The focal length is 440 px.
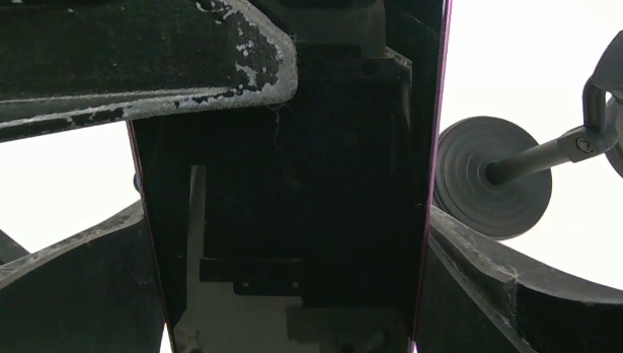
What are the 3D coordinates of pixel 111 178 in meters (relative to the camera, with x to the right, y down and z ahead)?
(-0.176, 0.001, 0.380)

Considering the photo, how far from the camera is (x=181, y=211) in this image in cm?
10.8

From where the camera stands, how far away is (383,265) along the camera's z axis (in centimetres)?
11.6

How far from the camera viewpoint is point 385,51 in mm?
95

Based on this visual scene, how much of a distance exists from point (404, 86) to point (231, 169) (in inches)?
1.75

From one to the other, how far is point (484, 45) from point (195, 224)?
402 millimetres

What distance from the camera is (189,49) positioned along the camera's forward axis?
3.11 inches

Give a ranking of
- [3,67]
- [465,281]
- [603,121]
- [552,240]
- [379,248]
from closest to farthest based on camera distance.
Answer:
1. [3,67]
2. [465,281]
3. [379,248]
4. [603,121]
5. [552,240]

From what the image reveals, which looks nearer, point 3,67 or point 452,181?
point 3,67

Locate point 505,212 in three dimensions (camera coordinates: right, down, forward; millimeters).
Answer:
(169, 31, 386)

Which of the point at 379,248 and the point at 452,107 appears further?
the point at 452,107

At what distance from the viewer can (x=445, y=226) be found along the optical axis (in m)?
0.11

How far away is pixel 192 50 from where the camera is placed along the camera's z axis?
7.9 centimetres

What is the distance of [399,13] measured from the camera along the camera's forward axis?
9.1cm

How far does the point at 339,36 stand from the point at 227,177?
0.04m

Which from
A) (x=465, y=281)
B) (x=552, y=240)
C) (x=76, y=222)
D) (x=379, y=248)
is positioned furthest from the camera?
(x=552, y=240)

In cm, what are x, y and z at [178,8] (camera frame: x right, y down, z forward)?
(-2.4, -3.0, 7.6)

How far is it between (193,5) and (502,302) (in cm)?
7.5

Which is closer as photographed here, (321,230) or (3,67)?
(3,67)

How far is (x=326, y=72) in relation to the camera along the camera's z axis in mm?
96

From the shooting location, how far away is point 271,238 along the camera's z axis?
0.365 ft

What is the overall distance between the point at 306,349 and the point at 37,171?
0.35 metres

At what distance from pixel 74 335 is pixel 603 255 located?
445 mm
